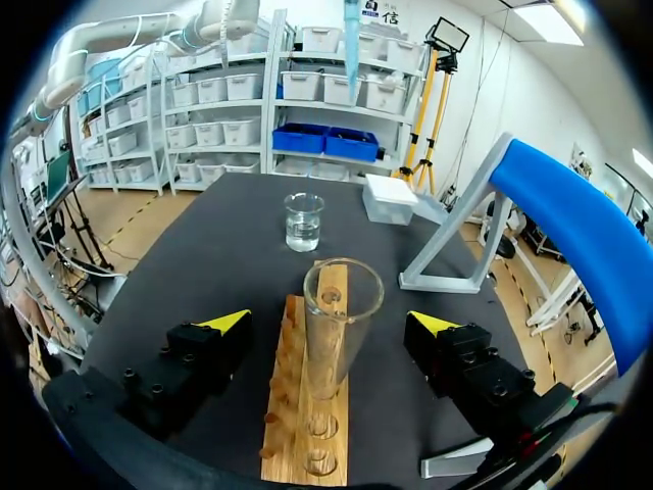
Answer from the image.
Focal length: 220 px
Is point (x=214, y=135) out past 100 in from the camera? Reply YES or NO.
NO
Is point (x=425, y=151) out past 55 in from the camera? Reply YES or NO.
YES
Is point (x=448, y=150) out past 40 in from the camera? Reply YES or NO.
YES
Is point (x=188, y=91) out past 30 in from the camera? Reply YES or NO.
YES
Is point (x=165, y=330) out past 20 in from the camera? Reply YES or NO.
NO
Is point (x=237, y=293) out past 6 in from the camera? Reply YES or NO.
YES
